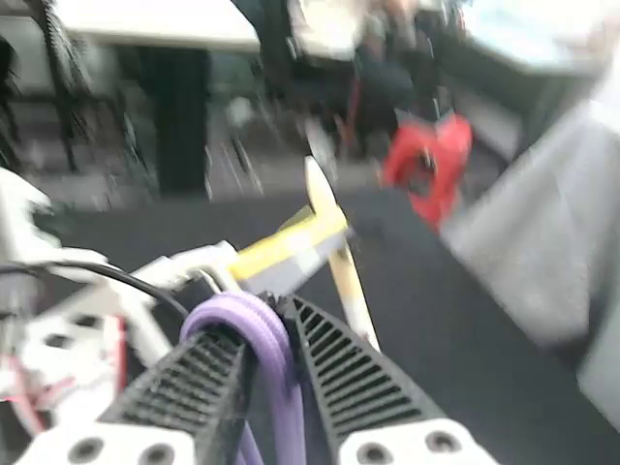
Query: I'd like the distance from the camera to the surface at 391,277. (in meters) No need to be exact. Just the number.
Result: 0.56
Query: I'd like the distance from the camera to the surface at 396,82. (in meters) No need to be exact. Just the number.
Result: 1.95
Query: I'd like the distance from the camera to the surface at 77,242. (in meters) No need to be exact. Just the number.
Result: 0.53
